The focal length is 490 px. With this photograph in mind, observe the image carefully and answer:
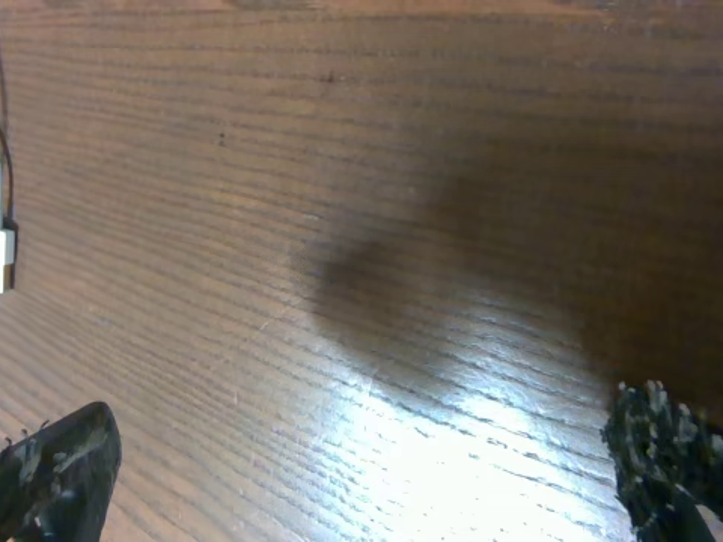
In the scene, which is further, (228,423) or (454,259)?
(228,423)

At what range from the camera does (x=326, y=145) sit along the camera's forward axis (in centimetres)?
12.7

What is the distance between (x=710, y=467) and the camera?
0.07 metres

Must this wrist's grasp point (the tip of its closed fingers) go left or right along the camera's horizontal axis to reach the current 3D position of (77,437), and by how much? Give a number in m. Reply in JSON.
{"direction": "left", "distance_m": 0.045}

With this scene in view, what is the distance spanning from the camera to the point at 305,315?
0.14m

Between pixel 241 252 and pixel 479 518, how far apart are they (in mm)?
94

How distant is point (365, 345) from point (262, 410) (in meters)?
0.04

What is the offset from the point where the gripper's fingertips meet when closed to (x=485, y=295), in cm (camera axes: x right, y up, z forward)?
(3.1, 2.9, 1.7)

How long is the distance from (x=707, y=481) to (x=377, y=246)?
0.258 ft

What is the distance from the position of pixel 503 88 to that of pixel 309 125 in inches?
1.97

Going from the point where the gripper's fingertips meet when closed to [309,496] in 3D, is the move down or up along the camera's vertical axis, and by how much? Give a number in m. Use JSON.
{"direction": "down", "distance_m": 0.030}

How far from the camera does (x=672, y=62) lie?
3.65 inches

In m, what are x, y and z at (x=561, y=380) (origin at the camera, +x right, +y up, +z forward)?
(0.043, -0.024, 0.107)

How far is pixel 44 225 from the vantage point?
0.18 meters

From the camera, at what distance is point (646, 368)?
0.325 feet

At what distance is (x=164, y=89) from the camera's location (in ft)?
0.49

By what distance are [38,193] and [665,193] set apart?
0.20 m

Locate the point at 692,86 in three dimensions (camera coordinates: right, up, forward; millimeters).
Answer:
(62, 34, 92)

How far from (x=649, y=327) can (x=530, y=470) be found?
4.1 centimetres

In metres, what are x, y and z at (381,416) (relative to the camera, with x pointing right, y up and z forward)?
(0.005, -0.038, 0.127)

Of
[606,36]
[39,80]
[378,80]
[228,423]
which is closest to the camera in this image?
[606,36]

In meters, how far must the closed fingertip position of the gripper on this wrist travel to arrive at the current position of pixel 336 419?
0.04

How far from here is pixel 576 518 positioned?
10.8 centimetres

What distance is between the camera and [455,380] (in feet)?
0.38

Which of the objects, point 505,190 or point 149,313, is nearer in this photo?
point 505,190

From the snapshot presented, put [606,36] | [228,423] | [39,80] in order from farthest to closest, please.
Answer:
[39,80], [228,423], [606,36]
